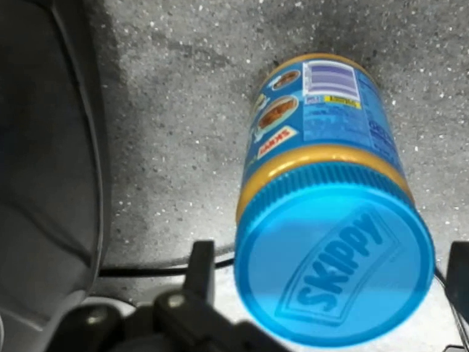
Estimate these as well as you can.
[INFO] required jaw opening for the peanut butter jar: 6.9 centimeters
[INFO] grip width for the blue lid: 7.0 centimeters
